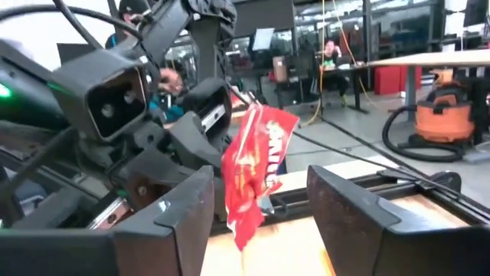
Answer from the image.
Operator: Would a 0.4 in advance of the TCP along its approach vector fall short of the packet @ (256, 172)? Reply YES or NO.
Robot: YES
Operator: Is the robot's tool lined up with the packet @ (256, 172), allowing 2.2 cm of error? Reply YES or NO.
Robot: YES
